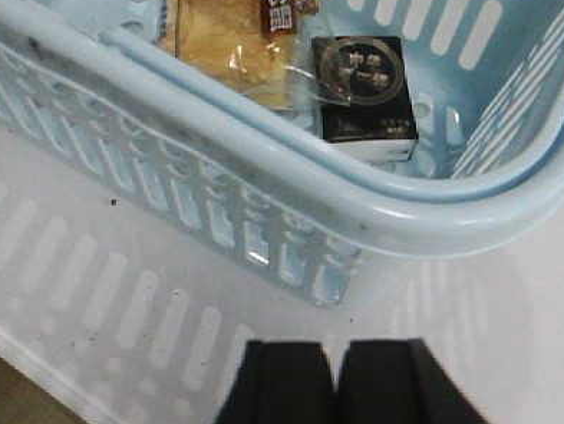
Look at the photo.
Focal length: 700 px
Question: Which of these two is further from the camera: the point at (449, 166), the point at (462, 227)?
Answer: The point at (449, 166)

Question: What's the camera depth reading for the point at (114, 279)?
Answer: 37.0 cm

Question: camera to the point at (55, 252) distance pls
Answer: 37.5 cm

